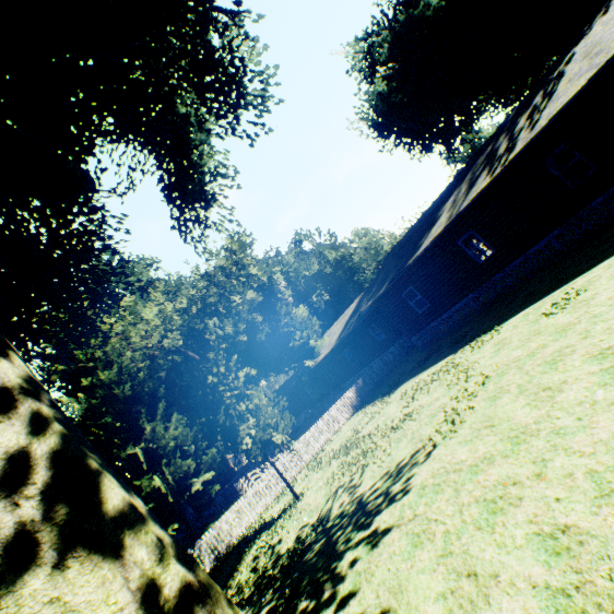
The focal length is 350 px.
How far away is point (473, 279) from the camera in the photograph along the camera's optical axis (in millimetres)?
18830

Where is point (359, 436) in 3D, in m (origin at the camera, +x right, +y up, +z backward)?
(2.35, -5.79, -16.10)

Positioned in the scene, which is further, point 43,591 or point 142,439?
point 142,439

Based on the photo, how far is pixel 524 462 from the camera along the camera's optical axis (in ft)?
18.6

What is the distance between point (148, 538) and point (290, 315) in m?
37.1

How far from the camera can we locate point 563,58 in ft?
51.7

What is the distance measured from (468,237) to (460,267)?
10.6 m

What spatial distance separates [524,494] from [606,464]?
3.65 ft

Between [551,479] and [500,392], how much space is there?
12.5 feet

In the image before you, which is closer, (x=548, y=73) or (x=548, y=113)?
(x=548, y=113)

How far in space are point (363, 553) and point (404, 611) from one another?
7.72 ft

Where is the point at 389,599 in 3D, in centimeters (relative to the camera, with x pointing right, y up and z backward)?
(120, -428, -538)

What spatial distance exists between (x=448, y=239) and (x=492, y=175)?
4.21m

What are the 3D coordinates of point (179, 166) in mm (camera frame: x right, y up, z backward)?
(-7213, 7940, -19146)

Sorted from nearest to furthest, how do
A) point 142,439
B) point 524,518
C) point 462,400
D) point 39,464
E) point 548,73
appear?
point 39,464 < point 524,518 < point 462,400 < point 548,73 < point 142,439

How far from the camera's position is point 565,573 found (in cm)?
372

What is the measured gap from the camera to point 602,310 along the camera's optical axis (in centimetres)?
812

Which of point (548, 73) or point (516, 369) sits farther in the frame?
point (548, 73)

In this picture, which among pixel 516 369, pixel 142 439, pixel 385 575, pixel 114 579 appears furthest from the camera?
pixel 142 439

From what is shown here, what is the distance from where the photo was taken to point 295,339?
40.6 meters

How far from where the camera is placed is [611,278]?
9.36 metres

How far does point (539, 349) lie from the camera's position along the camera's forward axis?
29.5ft

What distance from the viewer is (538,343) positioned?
9.37m
